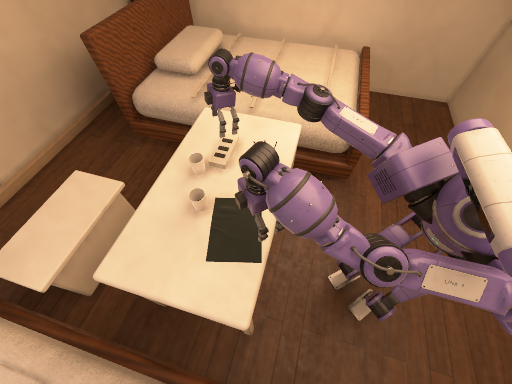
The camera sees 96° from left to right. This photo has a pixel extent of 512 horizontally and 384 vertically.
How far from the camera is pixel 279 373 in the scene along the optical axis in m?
1.286

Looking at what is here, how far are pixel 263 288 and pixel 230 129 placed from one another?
1.048m

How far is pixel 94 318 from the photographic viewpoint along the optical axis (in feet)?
4.737

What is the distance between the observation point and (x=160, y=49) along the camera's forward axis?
2264mm

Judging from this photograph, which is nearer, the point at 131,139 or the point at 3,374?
the point at 3,374

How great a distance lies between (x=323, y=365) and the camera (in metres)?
1.305

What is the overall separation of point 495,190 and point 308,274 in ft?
4.280

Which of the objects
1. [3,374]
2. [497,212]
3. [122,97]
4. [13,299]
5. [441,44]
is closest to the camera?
[497,212]

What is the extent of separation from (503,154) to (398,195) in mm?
234

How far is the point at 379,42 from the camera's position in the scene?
2393mm

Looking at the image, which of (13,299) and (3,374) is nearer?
(3,374)

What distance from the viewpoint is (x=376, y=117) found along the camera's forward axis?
2529mm

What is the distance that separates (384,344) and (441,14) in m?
2.785

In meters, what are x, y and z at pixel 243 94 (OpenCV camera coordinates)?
(-0.105, -0.820, 1.933)

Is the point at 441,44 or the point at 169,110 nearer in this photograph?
the point at 169,110

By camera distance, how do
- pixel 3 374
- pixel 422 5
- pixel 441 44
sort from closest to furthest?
pixel 3 374 < pixel 422 5 < pixel 441 44

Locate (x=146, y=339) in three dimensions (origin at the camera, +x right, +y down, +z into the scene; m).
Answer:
(-0.657, 0.885, 1.380)

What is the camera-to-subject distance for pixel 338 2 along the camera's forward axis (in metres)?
2.229

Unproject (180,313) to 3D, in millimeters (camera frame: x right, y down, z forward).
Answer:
(-479, 770, 1457)

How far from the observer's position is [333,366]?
130.3cm

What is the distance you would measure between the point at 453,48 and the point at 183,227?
119.30 inches

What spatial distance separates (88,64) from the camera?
2.408 m

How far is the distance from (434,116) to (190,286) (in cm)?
301.9
